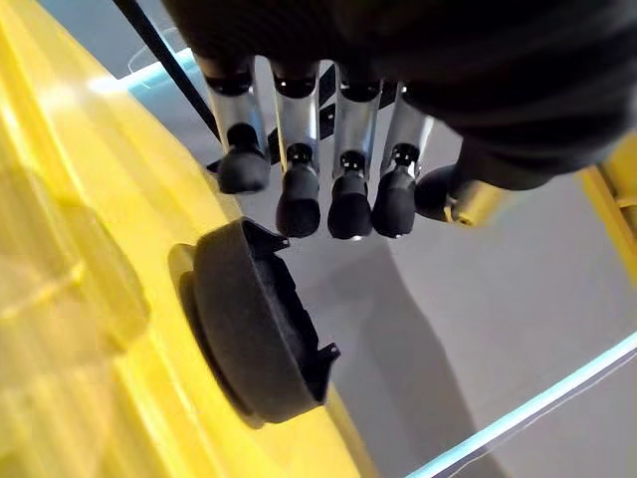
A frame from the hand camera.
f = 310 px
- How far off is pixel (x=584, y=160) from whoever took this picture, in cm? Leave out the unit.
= 7.0
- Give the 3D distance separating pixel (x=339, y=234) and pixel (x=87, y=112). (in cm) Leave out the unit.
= 16.1
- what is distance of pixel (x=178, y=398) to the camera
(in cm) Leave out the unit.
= 11.5
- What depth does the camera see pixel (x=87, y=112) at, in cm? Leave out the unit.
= 17.2
